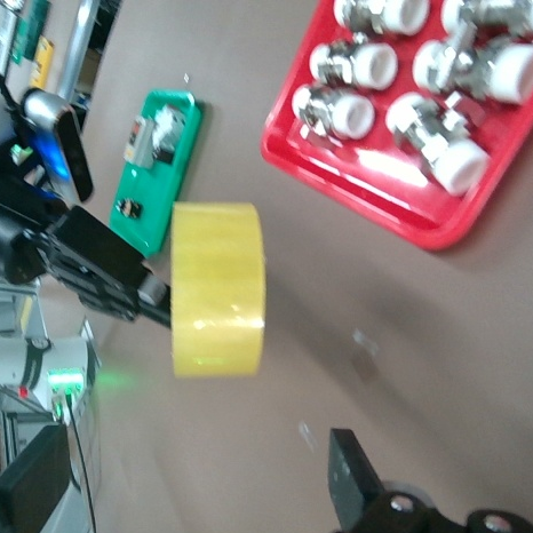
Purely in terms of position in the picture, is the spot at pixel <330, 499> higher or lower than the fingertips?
In the picture, the spot at pixel <330, 499> appears lower than the fingertips.

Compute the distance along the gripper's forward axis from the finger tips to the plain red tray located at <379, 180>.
32.1 centimeters forward.

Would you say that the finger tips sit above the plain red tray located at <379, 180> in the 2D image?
No.

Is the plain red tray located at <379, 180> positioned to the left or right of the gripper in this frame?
Should be right.

